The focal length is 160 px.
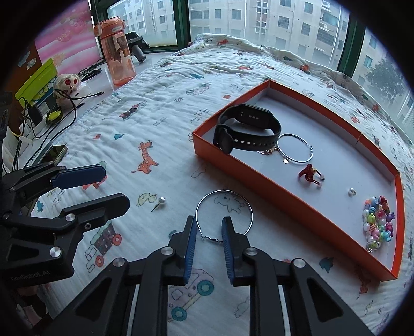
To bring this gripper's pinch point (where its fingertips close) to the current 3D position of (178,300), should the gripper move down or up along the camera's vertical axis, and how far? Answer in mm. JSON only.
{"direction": "down", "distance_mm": 60}

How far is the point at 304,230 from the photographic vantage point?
0.124 meters

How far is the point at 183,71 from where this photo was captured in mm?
290

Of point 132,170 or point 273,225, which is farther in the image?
point 132,170

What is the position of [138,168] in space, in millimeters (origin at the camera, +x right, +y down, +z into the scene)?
(-77, -12, 166)

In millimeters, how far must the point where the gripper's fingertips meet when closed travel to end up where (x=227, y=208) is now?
22

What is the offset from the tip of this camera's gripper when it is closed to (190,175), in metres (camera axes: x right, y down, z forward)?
(-0.018, -0.040, 0.030)

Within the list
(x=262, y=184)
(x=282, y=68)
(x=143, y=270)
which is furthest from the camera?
(x=282, y=68)

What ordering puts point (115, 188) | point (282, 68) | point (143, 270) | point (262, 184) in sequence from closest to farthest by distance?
point (143, 270), point (262, 184), point (115, 188), point (282, 68)

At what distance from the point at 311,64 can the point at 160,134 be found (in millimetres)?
501

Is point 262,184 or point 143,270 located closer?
point 143,270

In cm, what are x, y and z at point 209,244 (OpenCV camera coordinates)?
(0.1, 5.4, 12.3)

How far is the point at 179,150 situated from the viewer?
17.8 cm

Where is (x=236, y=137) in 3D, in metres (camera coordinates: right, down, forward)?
(0.024, -0.035, 0.129)

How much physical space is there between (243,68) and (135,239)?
39.0 centimetres

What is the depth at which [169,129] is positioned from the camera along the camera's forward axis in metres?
0.198

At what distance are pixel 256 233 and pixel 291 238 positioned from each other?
3.4 cm

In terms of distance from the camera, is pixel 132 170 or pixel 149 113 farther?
pixel 149 113

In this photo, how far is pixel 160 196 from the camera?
5.81 inches

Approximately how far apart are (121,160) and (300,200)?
7.56 inches

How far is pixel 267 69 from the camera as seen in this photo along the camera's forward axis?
310 millimetres

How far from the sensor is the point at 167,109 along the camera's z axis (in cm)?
22.6

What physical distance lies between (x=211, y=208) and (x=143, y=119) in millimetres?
172

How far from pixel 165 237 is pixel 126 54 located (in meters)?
0.462

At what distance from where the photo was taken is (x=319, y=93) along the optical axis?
0.267 meters

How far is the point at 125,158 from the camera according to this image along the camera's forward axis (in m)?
0.174

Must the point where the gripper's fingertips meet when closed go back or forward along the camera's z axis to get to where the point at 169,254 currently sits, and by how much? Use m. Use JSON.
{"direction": "back", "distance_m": 0.054}
